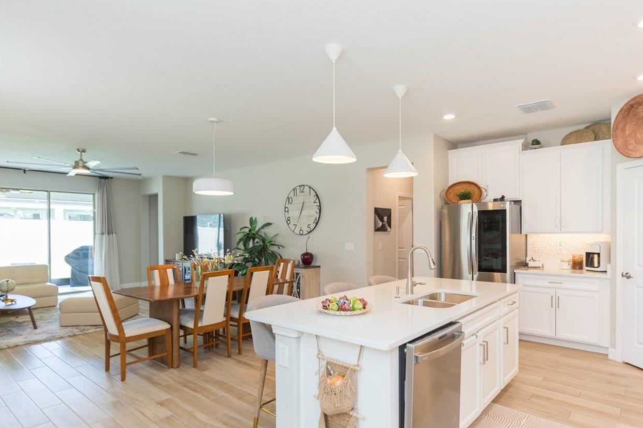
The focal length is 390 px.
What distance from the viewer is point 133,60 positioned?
119 inches

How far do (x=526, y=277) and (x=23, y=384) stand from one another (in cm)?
526

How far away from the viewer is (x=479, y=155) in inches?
200

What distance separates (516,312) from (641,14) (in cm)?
223

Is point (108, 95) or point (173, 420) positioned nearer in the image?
point (173, 420)

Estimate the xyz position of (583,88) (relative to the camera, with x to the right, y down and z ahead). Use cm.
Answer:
(238, -113, 346)

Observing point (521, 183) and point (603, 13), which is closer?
point (603, 13)

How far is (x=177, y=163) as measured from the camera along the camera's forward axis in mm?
7384

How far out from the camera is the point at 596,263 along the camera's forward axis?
13.8 feet

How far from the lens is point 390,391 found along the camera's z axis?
173cm

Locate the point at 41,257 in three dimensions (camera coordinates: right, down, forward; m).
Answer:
(-5.79, 0.93, 8.29)

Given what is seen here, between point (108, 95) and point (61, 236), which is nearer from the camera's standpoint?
point (108, 95)

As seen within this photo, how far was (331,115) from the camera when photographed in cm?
438

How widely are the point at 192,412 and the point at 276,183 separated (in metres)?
4.65

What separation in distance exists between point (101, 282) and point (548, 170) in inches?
194

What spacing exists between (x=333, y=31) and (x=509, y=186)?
3347mm

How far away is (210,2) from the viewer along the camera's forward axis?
226cm

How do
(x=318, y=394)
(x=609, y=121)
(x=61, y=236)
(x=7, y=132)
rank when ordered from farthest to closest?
(x=61, y=236) → (x=7, y=132) → (x=609, y=121) → (x=318, y=394)

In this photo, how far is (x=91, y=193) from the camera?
8.99m

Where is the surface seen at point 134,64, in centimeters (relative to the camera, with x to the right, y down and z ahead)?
(-142, -113, 309)

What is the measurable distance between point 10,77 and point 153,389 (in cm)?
285

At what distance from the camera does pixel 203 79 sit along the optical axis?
3379 millimetres

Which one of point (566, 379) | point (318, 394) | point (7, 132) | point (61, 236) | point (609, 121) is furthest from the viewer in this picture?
point (61, 236)
